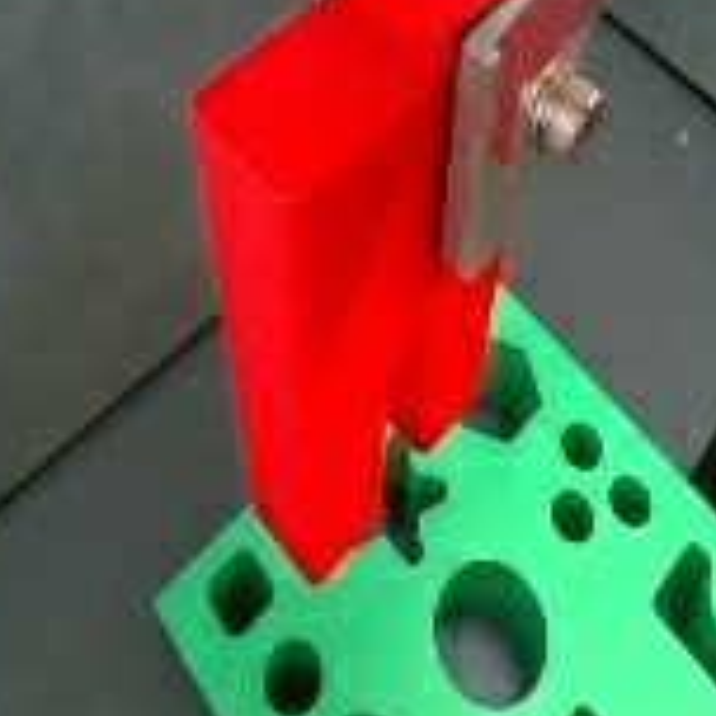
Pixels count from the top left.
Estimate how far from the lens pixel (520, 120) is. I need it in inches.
4.4 inches
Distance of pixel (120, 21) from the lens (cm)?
36.8 centimeters
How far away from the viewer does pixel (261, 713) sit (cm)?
32.1 centimeters
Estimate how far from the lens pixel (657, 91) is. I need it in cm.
57.4 centimeters
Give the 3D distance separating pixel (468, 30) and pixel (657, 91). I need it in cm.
51.6 centimeters
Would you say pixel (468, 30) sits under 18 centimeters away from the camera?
yes
